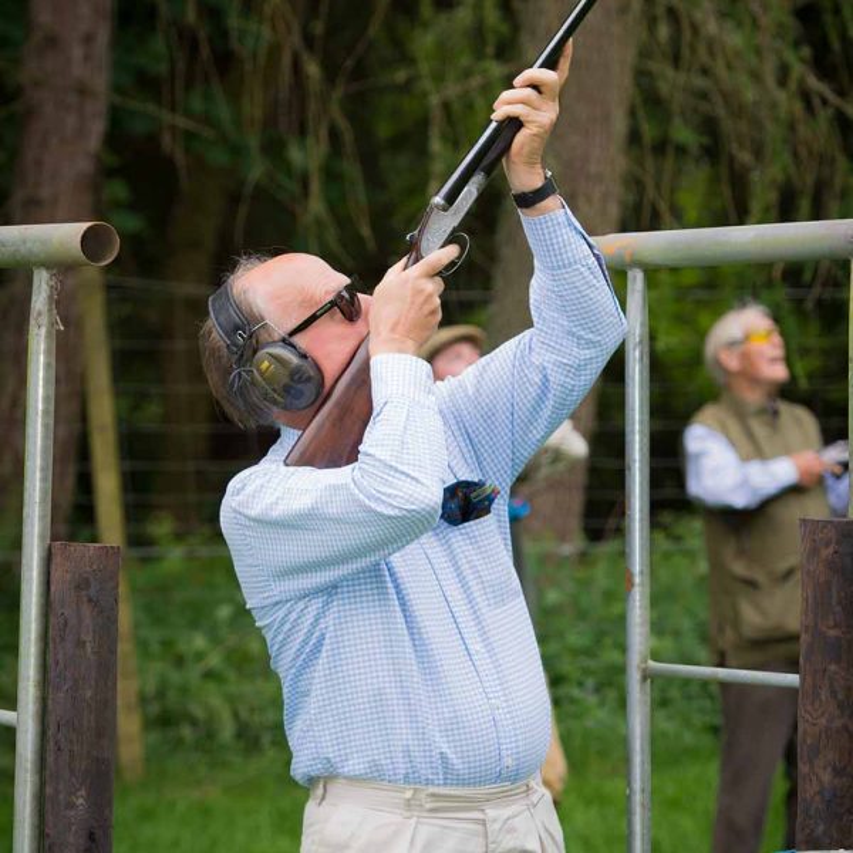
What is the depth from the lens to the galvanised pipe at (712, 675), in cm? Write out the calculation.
Edges: (645, 668), (799, 681)
True span across the line of sight ≈ 24.2 cm
Span in the image = √((799 − 645)² + (681 − 668)²) = 155 px
Focal length ≈ 3180 px
Depth = focal length × true span ÷ span in the image = 3180 × 24.2 ÷ 155 = 496.5 cm
